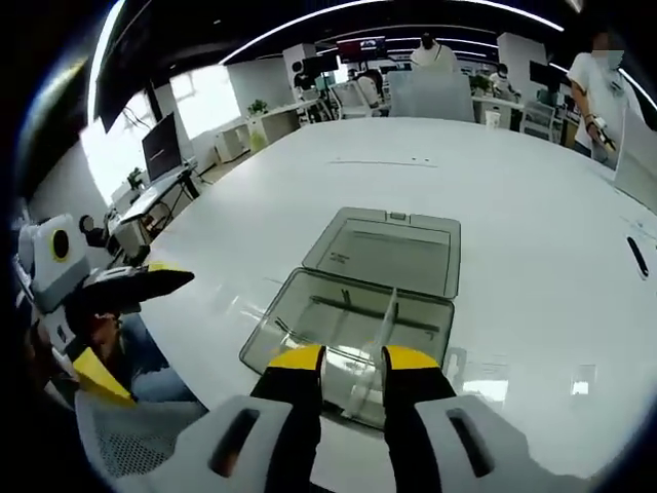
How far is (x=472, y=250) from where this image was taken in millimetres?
258

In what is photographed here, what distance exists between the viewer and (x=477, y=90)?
6.032ft

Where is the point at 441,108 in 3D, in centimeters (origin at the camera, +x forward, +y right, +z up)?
(86.3, 49.5, 73.8)

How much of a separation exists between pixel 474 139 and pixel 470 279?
62.9 centimetres

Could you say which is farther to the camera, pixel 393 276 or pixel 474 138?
pixel 474 138

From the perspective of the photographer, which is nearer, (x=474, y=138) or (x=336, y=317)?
(x=336, y=317)

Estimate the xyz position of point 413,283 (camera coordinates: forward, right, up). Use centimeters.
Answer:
(21.3, 6.9, -3.4)

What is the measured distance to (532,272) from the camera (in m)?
0.207

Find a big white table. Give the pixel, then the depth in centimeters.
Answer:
(493, 175), 39.1 centimeters

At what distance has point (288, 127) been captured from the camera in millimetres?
3704

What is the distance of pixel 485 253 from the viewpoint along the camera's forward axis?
24.9 cm

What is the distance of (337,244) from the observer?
26.5cm

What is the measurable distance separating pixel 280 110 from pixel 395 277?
4153 mm

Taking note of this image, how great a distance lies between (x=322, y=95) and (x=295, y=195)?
4.118 m

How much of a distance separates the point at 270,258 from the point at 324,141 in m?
0.607

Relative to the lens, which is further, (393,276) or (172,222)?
(172,222)

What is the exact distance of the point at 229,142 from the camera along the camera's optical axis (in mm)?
3524

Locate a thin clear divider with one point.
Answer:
(382, 327)

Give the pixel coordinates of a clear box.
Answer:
(344, 329)

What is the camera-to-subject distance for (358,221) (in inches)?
11.50
